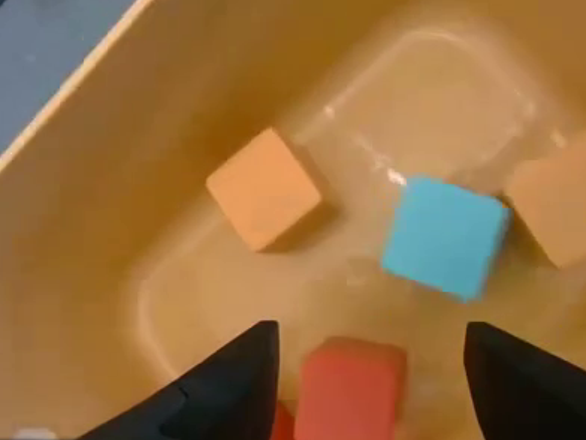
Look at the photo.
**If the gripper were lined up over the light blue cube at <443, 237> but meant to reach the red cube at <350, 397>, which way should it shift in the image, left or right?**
left

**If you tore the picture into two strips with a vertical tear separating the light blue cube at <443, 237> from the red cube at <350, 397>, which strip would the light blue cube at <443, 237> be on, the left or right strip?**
right

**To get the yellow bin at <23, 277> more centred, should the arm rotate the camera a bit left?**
yes

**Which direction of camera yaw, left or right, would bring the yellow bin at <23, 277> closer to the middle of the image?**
left

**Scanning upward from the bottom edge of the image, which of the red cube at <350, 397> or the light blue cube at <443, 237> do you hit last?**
the light blue cube

